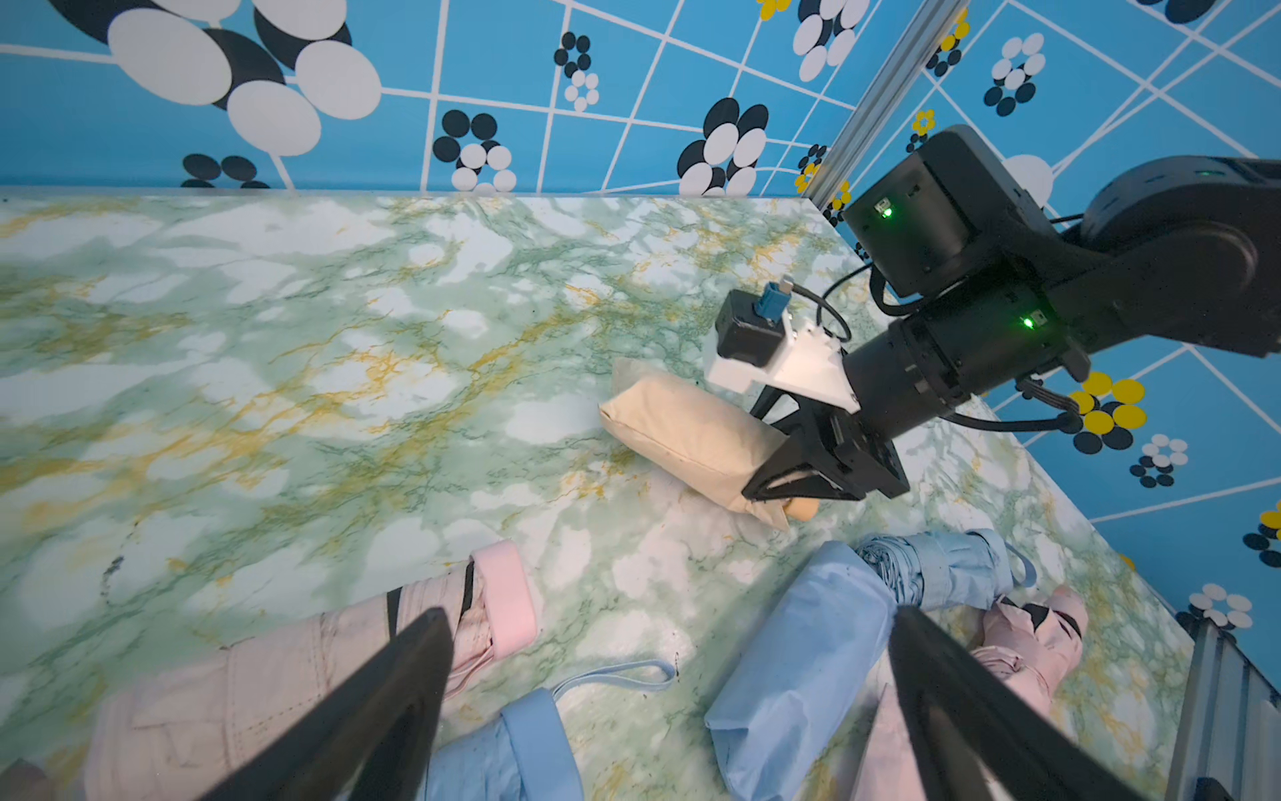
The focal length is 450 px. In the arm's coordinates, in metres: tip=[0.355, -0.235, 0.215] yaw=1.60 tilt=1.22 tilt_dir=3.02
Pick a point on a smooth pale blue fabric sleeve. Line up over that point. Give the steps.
Smooth pale blue fabric sleeve: at (780, 707)
Spot straight below the gripper: (526, 725)
Gap right in the picture ≈ 0.133 m
Gap up in the picture ≈ 0.010 m
Picture right, in the arm's axes = (cos(yaw), sin(yaw)) = (cos(1.60), sin(1.60)) = (-0.029, 1.000)
Picture up, in the arm's axes = (-sin(yaw), cos(yaw)) = (-1.000, -0.029)
Move = gap right · picture right + gap up · picture up = 0.133 · (-0.029, 1.000) + 0.010 · (-1.000, -0.029) = (-0.014, 0.133) m
Goal = tip + move = (0.355, -0.235) + (-0.014, 0.133) = (0.341, -0.102) m
Length of the move = √((-0.014)² + 0.133²) = 0.134 m
Lined up before the move (within 0.02 m)? 0.134 ≥ 0.02, so no
